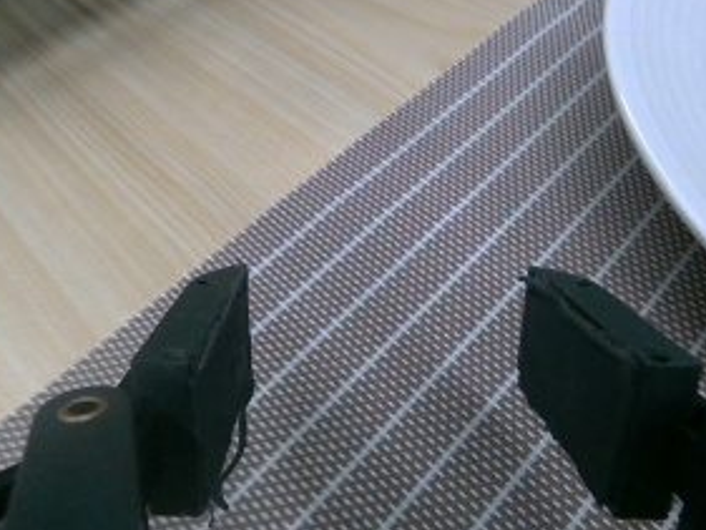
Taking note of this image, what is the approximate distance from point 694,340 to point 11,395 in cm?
15.8

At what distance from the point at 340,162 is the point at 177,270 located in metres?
0.055

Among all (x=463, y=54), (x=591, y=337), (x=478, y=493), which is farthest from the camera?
(x=463, y=54)

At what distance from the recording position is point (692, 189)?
103 millimetres

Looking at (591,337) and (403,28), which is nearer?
(591,337)

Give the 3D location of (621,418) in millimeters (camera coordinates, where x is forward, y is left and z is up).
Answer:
(69, -34, -19)

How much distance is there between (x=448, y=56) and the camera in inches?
7.21

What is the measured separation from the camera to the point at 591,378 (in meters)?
0.075

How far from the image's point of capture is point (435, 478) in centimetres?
11.1

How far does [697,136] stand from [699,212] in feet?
0.076

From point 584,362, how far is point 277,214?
3.69 inches

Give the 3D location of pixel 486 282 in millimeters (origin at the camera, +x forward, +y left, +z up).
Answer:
(135, -33, -4)

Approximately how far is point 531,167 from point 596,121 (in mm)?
28

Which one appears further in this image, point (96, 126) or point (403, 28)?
point (403, 28)

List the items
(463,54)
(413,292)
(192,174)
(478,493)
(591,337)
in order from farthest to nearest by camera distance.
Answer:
(463,54) → (192,174) → (413,292) → (478,493) → (591,337)

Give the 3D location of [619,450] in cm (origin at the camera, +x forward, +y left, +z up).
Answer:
(7.0, -3.4, -2.4)

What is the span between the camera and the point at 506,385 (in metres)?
0.121

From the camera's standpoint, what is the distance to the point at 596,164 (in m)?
0.155

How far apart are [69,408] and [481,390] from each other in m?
0.086

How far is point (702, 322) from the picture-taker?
12.8 cm

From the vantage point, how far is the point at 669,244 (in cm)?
14.0

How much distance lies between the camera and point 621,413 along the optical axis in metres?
0.069
